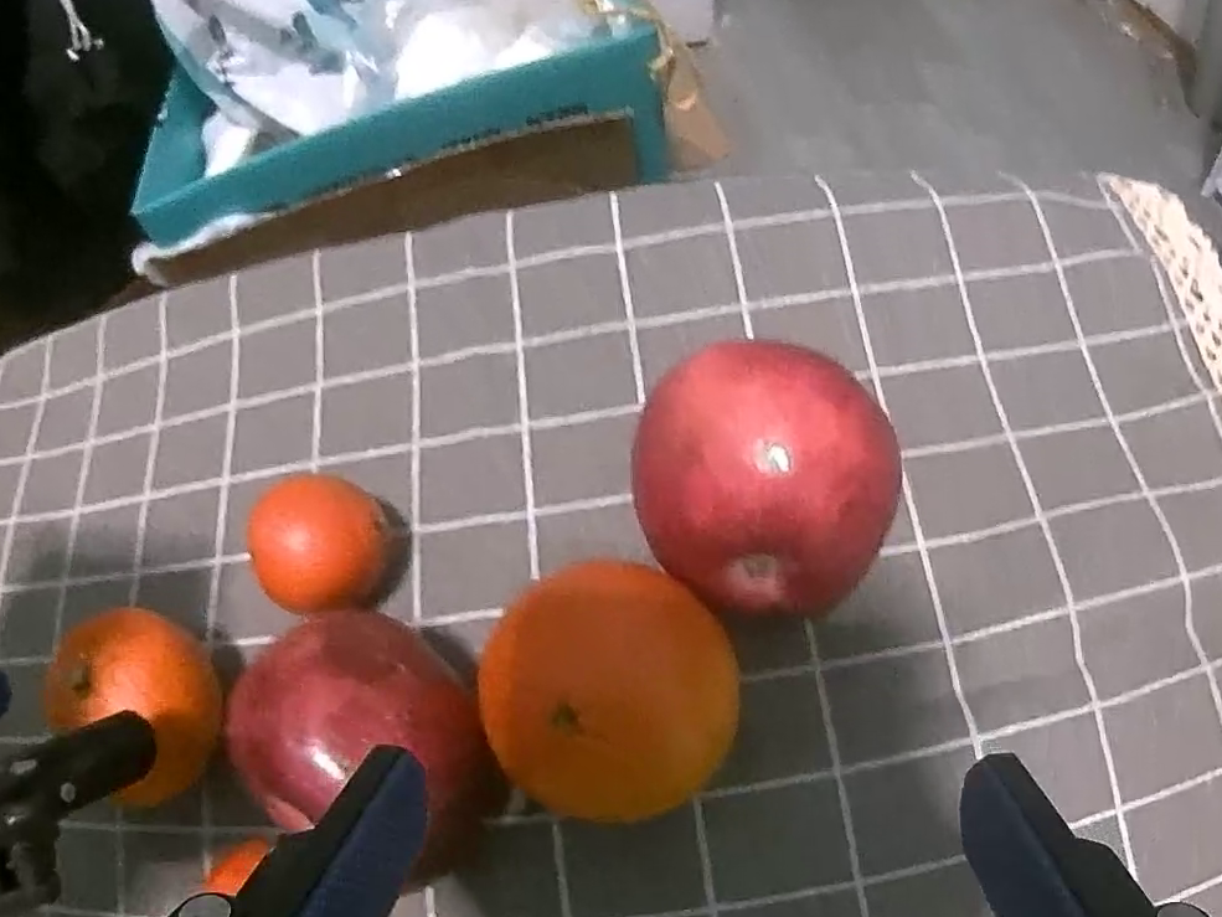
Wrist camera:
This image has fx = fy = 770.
How wide does the hand have to open to take the dark red apple at (768, 465)? Give it in cm. Answer in JSON. Answer: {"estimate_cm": 6.5}
Need the farther of the dark red apple at (768, 465) and the teal box from the camera. Answer in JSON. Answer: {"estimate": "teal box"}
How far off is the teal box at (596, 78) from the dark red apple at (768, 465)? Give it in cm. Answer in JSON. Answer: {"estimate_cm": 35.1}
